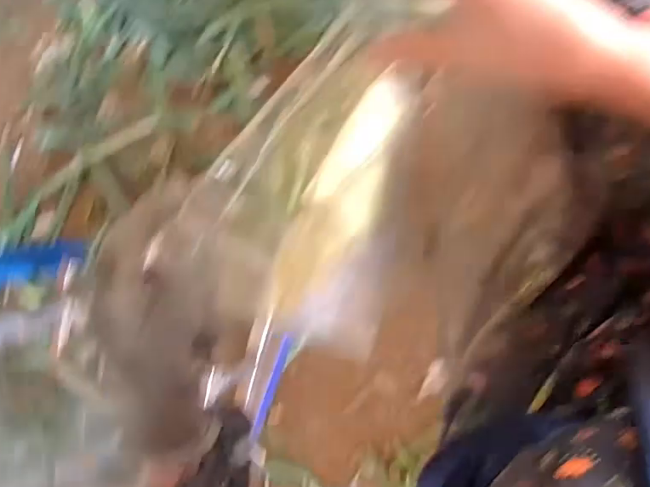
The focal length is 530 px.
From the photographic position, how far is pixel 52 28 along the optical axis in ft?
3.758

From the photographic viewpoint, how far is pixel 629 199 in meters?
0.378

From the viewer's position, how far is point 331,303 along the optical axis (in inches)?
16.95

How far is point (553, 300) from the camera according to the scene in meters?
0.355

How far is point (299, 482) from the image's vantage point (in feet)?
3.061

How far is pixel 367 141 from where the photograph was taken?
0.347m
